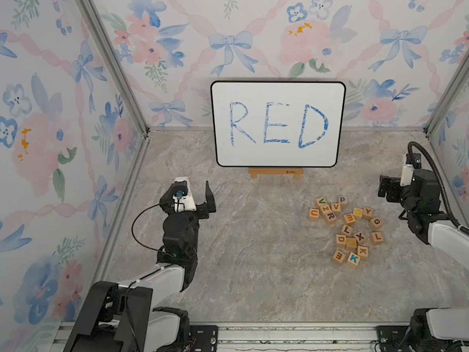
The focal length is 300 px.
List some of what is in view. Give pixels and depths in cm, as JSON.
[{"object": "wooden block letter E", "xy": [339, 256], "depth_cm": 87.5}, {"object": "wooden whiteboard easel stand", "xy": [297, 172], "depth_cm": 104.1}, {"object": "wooden block letter G", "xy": [377, 223], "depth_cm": 94.2}, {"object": "wooden block letter L", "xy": [377, 237], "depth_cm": 91.2}, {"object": "whiteboard with blue RED", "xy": [256, 124], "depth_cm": 98.4}, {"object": "wooden block letter K teal", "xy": [352, 260], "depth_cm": 86.5}]
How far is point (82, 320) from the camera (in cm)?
43.8
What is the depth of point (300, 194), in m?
1.05
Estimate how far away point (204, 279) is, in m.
0.86
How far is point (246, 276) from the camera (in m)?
0.86
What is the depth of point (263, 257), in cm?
90.2
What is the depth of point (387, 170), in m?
1.11
